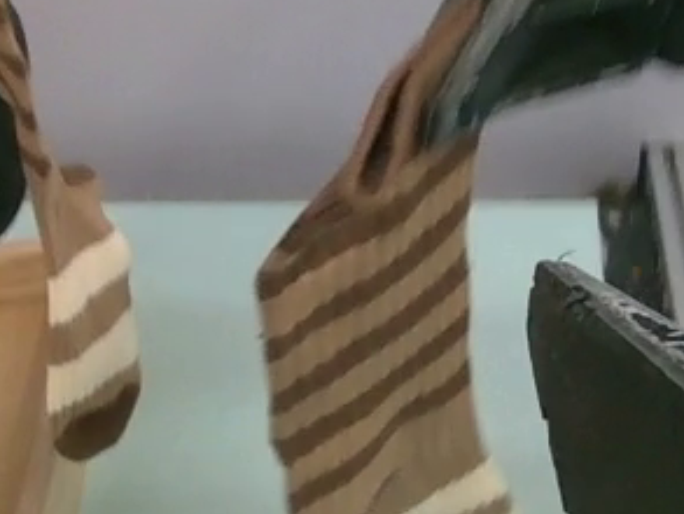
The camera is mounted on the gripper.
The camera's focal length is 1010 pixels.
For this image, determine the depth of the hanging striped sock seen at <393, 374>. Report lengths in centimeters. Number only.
26.4
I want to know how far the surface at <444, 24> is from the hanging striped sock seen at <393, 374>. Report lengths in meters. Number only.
0.091
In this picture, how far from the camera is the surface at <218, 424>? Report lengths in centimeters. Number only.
64.0
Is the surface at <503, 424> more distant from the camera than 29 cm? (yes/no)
yes
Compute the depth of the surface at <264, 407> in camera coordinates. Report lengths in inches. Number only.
25.4
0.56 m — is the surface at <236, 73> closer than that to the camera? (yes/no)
no
